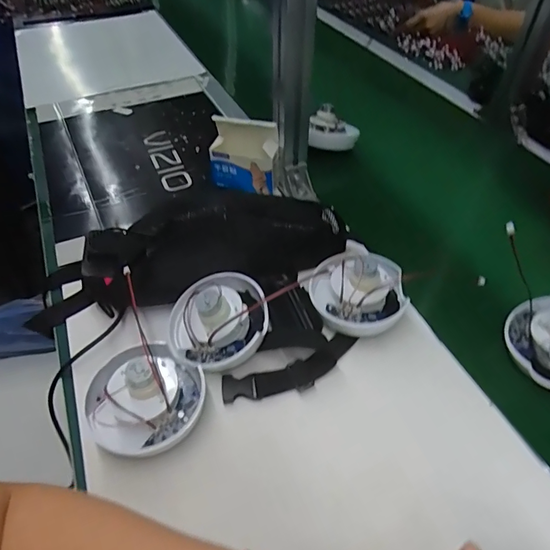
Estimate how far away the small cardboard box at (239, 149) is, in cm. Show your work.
Edge pixels: (243, 119), (243, 190)
Actual size ~ 10.4 cm
Size in the image = 190 - 119 = 71 px
Focal length ~ 430 px
Depth = focal length * actual size / size in the image = 430 * 10.4 / 71 = 63.0 cm
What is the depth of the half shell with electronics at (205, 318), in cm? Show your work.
Edge pixels: (169, 325), (270, 325)
Actual size ~ 10.6 cm
Size in the image = 270 - 169 = 101 px
Depth = focal length * actual size / size in the image = 430 * 10.6 / 101 = 45.1 cm
